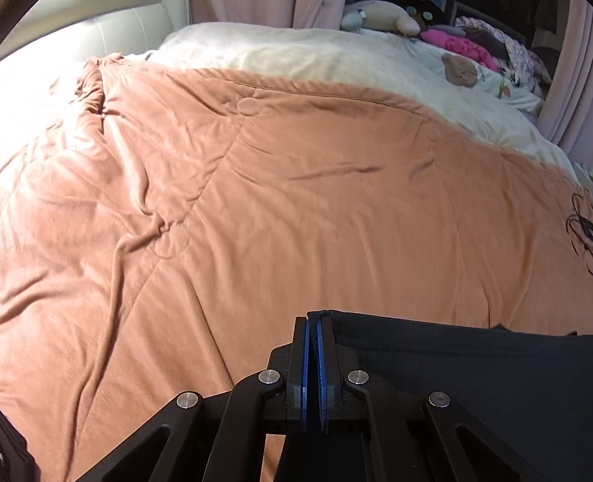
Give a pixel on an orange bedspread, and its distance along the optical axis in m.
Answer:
(265, 198), 0.357 m

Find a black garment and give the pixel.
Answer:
(500,382)

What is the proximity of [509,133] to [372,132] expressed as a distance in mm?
454

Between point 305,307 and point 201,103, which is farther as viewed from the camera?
point 201,103

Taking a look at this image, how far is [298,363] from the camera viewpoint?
8.5cm

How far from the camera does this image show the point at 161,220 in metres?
0.323

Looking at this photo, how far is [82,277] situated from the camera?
0.252 metres

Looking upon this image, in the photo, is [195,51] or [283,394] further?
[195,51]

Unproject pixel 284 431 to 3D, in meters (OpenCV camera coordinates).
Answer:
(-0.004, 0.056, 0.064)

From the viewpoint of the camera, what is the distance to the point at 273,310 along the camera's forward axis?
9.87 inches

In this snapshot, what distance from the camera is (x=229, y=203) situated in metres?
0.349

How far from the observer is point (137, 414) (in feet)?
0.544

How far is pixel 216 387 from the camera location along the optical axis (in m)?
0.195

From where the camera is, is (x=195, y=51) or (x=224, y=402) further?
(x=195, y=51)

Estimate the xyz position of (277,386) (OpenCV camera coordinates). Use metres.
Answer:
(-0.006, 0.045, 0.074)

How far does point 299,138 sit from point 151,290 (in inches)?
14.02

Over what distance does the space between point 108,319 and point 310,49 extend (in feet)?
2.180

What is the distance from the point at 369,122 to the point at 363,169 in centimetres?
14.9

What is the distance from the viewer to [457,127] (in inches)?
19.60
